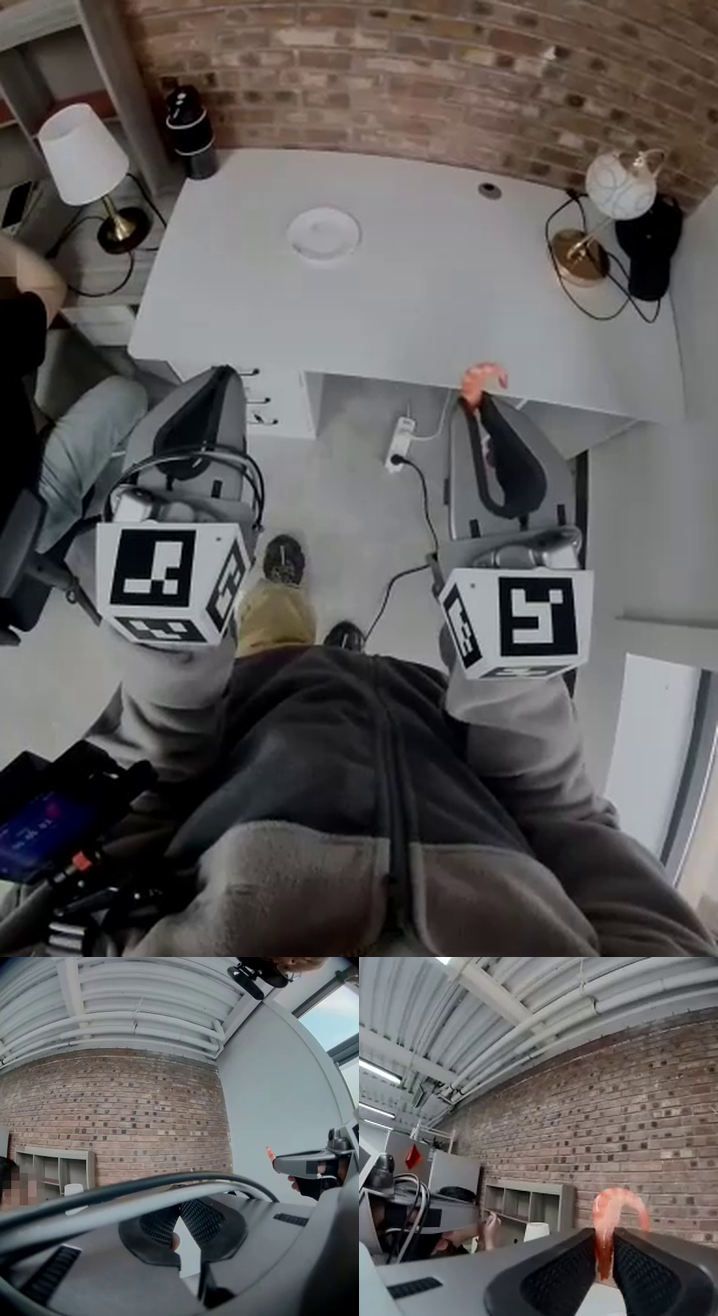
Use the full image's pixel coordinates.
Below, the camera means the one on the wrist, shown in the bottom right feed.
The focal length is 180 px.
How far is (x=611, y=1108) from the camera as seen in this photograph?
41.59 inches

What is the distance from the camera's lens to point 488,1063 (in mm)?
2324

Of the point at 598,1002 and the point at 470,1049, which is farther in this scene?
the point at 470,1049

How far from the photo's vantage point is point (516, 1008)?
1566mm

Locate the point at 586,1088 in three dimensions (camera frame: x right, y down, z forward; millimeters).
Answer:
(344, -365, 1276)

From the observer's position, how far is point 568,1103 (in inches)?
53.70

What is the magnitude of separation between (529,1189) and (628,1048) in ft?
4.01

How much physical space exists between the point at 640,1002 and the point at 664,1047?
0.40m

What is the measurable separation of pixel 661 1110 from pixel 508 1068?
1.72 metres

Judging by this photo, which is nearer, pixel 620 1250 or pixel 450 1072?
pixel 620 1250

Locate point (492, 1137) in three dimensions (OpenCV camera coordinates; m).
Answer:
(-0.526, 0.012, 2.132)

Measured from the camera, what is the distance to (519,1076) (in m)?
2.13

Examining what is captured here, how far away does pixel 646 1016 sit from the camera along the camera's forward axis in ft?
3.48

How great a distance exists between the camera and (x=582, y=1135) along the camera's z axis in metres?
1.17

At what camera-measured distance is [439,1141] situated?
10.659 ft

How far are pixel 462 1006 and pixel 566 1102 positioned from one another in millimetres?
1721

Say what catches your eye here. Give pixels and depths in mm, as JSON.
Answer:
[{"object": "shrimp", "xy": [611, 1224], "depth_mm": 105}]

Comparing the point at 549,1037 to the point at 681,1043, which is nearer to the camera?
the point at 681,1043
